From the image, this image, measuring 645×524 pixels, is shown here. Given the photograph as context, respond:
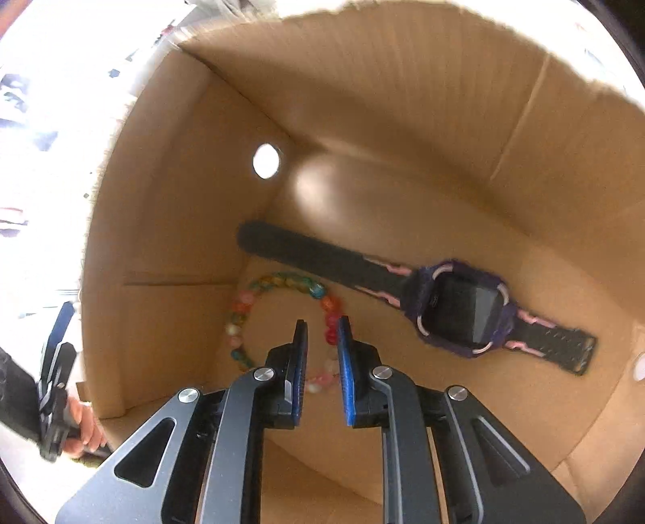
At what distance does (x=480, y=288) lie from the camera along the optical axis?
0.11 metres

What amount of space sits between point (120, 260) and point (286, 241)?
0.11 metres

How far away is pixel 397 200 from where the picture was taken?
0.14 m

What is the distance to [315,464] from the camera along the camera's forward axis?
0.17 metres

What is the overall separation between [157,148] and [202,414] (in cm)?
12.0

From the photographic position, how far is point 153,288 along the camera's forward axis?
0.13 meters

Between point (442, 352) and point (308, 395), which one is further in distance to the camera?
point (308, 395)

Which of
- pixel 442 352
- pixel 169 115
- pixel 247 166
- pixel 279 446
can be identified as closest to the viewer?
pixel 169 115

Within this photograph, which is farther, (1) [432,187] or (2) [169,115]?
(1) [432,187]

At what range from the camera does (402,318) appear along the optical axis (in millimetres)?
144

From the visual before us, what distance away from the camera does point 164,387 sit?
0.539 ft

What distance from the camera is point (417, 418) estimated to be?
5.3 centimetres

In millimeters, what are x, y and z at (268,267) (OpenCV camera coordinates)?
(-38, 0, 184)

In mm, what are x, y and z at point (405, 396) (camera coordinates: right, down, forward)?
(25, 38, 63)

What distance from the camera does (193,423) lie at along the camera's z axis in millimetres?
56

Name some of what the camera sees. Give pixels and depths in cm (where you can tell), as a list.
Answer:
- black strap (322, 258): 15.6 cm
- colourful bead bracelet (282, 280)

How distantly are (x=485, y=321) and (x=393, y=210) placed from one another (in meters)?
0.09

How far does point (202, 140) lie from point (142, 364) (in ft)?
0.52
